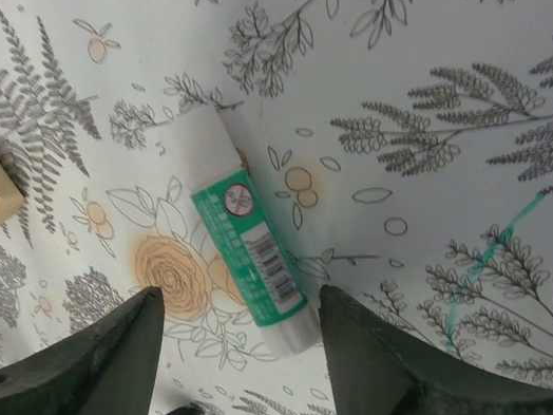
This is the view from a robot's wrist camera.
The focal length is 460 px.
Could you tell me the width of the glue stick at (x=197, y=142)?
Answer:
1.8 cm
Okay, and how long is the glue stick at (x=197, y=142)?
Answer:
8.8 cm
